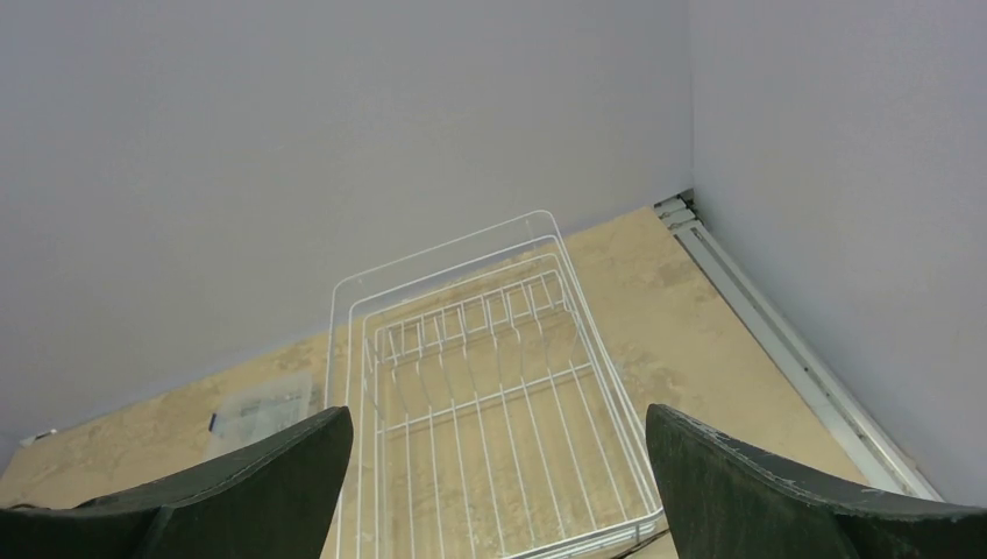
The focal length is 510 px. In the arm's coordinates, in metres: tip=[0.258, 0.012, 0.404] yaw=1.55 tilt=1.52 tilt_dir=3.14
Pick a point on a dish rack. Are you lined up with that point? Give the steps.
Dish rack: at (498, 471)
Spot straight below the gripper: below the picture
Error right in the picture ≈ -0.122 m
Error up in the picture ≈ 0.173 m
Picture right, in the arm's axes = (cos(yaw), sin(yaw)) = (cos(1.55), sin(1.55)) = (0.021, 1.000)
Picture up, in the arm's axes = (-sin(yaw), cos(yaw)) = (-1.000, 0.021)
Move = error right * picture right + error up * picture up = -0.122 * (0.021, 1.000) + 0.173 * (-1.000, 0.021) = (-0.176, -0.118) m
Target = tip + move = (0.258, 0.012) + (-0.176, -0.118) = (0.082, -0.106) m
Length of the move = sqrt((-0.176)^2 + (-0.118)^2) = 0.212 m
Lined up (within 0.02 m)? 0.212 >= 0.02, so no
